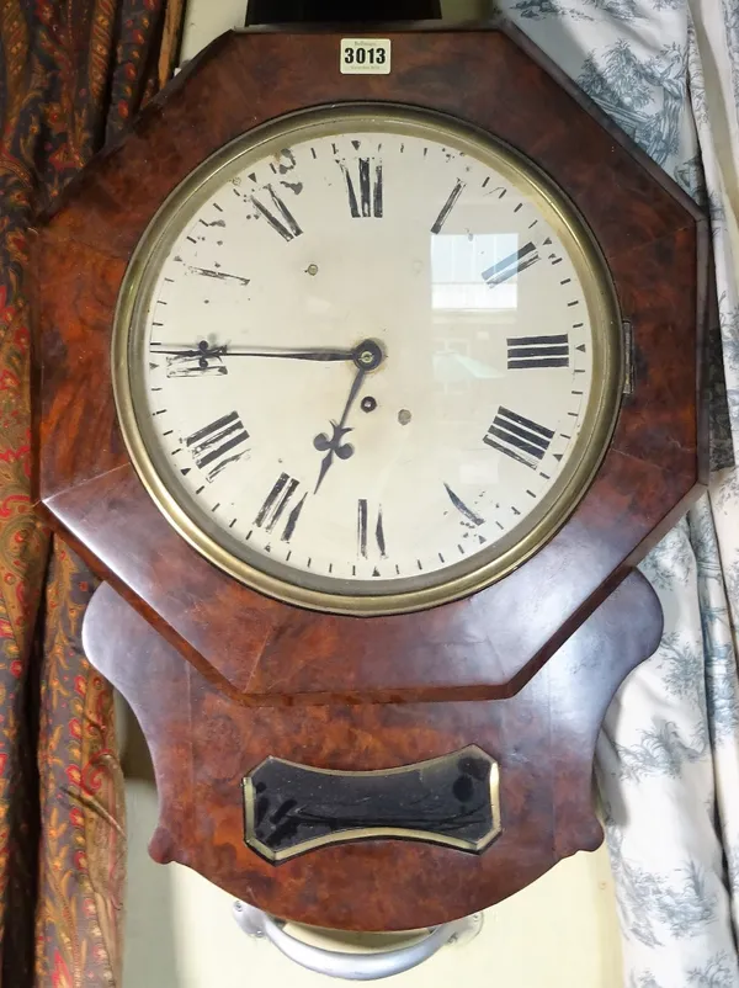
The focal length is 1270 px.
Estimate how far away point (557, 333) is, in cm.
86.2
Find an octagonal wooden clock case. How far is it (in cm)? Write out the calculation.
Location: (367, 455)
Edge pixels: (367, 929), (373, 30)
Size in the image = sqrt((373 - 367)^2 + (929 - 30)^2) = 899 px
True size ≈ 61.0 cm
Distance from the camera = focal length * true size / size in the image = 1270 * 61.0 / 899 = 86.2 cm
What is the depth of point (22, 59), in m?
1.01
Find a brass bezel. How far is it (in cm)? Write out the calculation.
Location: (370, 590)
Edge pixels: (133, 258), (595, 472)
Size in the image = sqrt((595 - 133)^2 + (472 - 258)^2) = 509 px
True size ≈ 34.4 cm
Distance from the camera = focal length * true size / size in the image = 1270 * 34.4 / 509 = 85.8 cm
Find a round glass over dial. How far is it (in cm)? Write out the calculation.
Location: (368, 360)
Edge pixels: (147, 234), (586, 482)
Size in the image = sqrt((586 - 147)^2 + (482 - 234)^2) = 504 px
True size ≈ 34.3 cm
Distance from the camera = focal length * true size / size in the image = 1270 * 34.3 / 504 = 86.4 cm
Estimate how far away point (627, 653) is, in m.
0.90
